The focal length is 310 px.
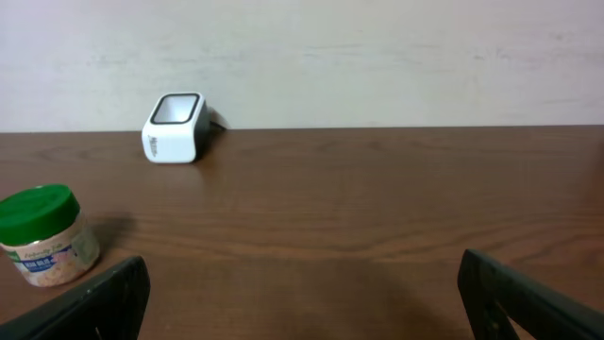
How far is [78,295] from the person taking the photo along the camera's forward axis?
0.068 m

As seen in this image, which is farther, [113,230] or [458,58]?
[458,58]

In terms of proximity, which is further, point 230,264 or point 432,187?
point 432,187

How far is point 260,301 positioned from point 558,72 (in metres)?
0.611

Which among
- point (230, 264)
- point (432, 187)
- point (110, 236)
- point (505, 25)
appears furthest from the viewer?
point (505, 25)

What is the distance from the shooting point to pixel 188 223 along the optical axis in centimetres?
37.8

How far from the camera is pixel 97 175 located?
490mm

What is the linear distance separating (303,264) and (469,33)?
46.7cm

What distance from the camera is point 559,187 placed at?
0.404 m

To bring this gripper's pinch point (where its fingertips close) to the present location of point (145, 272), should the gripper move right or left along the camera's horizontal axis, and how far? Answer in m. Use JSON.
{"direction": "left", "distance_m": 0.048}

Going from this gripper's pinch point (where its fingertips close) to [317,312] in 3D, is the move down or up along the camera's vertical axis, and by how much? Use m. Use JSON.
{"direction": "down", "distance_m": 0.090}

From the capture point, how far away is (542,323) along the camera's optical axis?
65mm

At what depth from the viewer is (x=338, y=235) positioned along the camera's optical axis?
347 mm

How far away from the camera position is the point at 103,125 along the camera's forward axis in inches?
25.52

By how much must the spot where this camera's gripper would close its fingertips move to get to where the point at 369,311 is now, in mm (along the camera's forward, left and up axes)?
(169, -61, -88)

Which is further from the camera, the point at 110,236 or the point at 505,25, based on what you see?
the point at 505,25

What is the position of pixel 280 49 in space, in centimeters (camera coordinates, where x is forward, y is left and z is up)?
(54.2, 3.3, 21.1)

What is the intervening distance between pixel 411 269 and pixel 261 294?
0.147 metres

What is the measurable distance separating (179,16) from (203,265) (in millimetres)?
436

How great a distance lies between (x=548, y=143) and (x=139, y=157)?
70.2cm

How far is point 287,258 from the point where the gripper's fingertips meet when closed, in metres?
0.234

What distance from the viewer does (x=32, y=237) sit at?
0.270 metres

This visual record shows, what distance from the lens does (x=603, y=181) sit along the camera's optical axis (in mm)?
412

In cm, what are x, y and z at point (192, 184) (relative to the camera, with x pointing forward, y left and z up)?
(45.2, 15.8, -2.3)

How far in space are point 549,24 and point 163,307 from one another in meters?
0.670

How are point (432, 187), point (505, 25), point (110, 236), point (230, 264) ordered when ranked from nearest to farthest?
point (230, 264) < point (110, 236) < point (432, 187) < point (505, 25)

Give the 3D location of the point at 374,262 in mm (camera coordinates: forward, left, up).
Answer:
(311, -76, -95)
